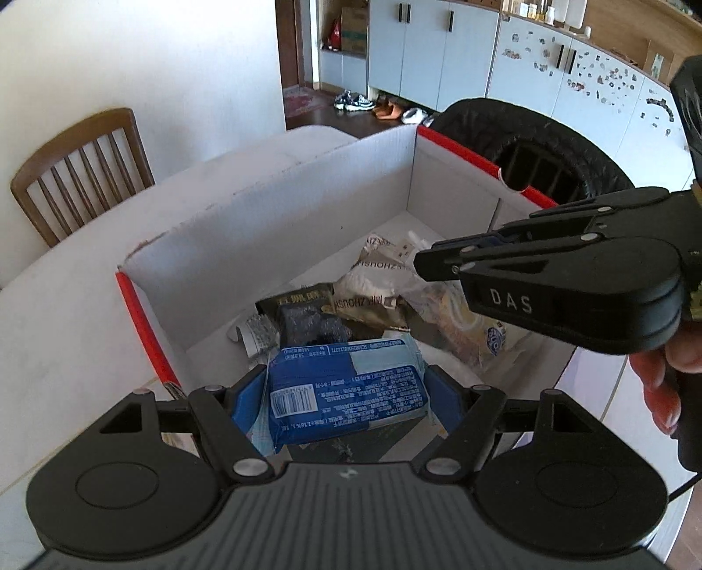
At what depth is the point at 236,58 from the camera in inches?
33.73

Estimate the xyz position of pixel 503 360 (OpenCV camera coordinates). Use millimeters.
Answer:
(93, 41, 177)

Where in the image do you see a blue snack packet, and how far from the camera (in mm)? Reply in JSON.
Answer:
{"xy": [346, 386], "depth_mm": 132}

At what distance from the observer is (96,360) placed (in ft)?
0.790

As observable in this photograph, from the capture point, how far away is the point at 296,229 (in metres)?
0.260

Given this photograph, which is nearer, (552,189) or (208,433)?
(208,433)

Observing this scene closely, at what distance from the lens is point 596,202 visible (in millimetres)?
129

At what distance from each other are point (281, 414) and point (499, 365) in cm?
12.8

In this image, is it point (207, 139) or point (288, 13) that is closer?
point (207, 139)

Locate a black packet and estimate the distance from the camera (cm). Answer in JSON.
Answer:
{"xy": [306, 316], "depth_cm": 18.3}

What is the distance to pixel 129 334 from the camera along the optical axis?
260 mm

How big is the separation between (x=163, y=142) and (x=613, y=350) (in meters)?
1.196

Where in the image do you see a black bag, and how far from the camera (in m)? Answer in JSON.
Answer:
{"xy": [531, 148], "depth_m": 0.543}

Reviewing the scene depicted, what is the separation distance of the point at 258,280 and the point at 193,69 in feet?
3.198

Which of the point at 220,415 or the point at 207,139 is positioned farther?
the point at 207,139

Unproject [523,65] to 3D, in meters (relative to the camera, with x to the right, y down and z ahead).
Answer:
(0.933, -1.204, 1.255)

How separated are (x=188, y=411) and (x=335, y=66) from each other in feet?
9.785

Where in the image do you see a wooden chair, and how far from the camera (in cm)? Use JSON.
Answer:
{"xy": [83, 171], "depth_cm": 71.8}

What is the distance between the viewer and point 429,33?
5.029 ft

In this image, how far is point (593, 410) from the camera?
0.710 feet

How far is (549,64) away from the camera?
44.54 inches
